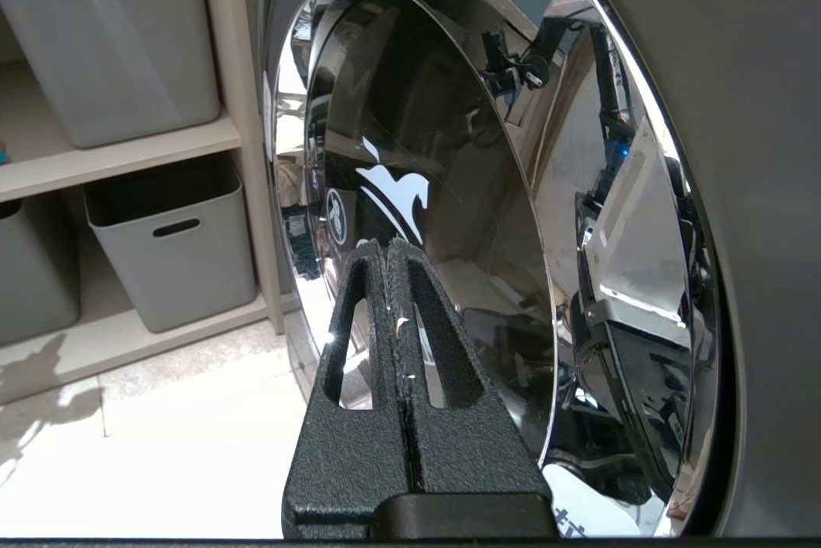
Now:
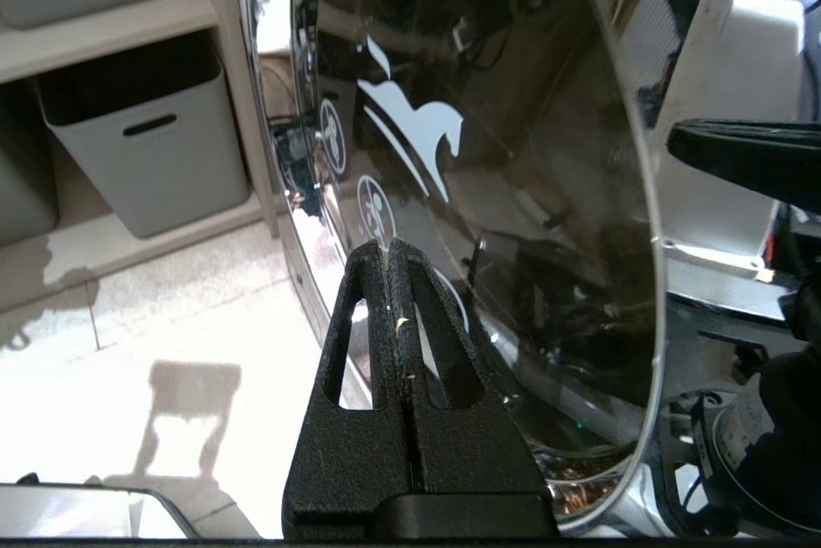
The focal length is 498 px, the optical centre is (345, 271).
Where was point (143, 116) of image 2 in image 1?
[171, 220]
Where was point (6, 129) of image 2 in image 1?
[48, 233]
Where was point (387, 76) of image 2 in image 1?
[378, 163]
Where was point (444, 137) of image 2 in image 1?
[417, 196]
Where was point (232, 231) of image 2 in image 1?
[239, 328]
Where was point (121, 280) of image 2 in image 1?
[132, 372]
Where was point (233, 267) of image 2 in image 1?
[238, 361]
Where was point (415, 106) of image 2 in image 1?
[397, 178]
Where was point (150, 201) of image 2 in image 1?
[168, 296]
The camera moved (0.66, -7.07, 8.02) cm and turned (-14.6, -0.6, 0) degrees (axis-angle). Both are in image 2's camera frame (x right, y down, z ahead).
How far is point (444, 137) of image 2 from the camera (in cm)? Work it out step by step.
Match in image 1: (417, 196)
Lens distortion: small
Corrected for the turn = (417, 196) rotated by (14.6, 0.6, 0) degrees = (428, 58)
Shift in y = 58 - 137 = -79 px
Pixels from centre = 58 - 271 = -213 px
Depth = (focal length · move down - pixels from centre · move ahead) / shift = (498 · (-7.07) - (-213) · 8.02) / (-79) = (-3520.86 - (-1708.26)) / (-79) = -1812.6 / (-79) = 22.9 cm
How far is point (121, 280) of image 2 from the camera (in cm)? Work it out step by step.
Match in image 1: (132, 372)
Lens distortion: small
Corrected for the turn = (132, 372) rotated by (14.6, 0.6, 0) degrees = (142, 244)
Shift in y = 244 - 280 = -36 px
Pixels from centre = 244 - 271 = -27 px
Depth = (focal length · move down - pixels from centre · move ahead) / shift = (498 · (-7.07) - (-27) · 8.02) / (-36) = (-3520.86 - (-216.54)) / (-36) = -3304.32 / (-36) = 91.8 cm
